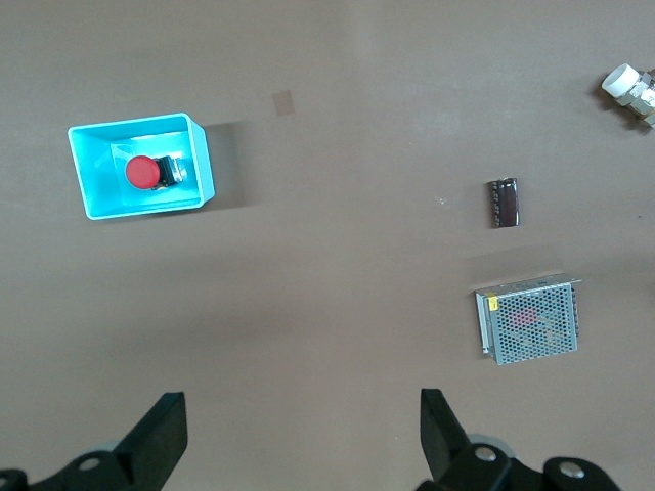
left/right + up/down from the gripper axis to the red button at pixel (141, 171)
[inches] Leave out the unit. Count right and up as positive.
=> -8.2, 5.0
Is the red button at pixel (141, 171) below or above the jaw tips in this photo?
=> above
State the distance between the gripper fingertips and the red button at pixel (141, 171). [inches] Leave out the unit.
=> 15.3
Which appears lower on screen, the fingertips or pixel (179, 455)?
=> pixel (179, 455)
